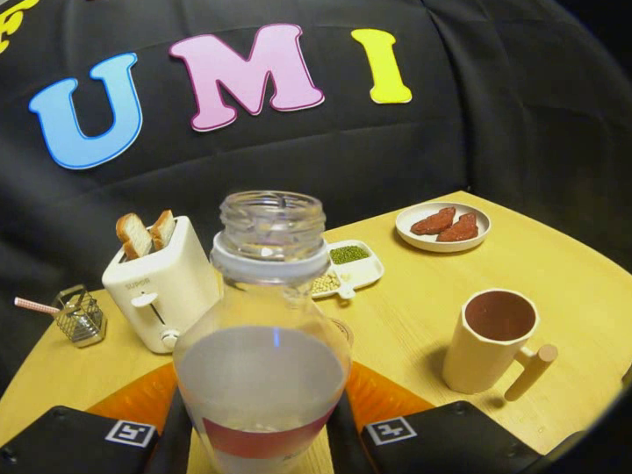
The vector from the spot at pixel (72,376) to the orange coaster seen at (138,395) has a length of 42 centimetres.
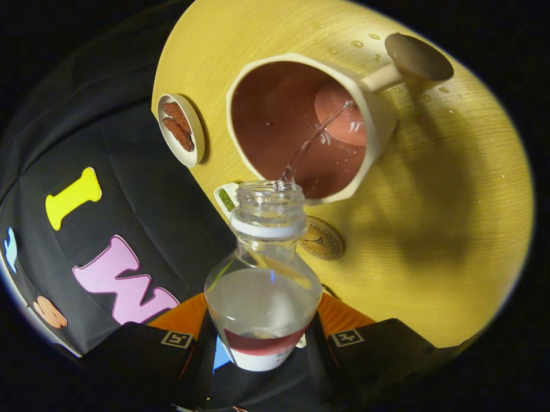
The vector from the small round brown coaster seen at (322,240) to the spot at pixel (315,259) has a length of 8 centimetres.
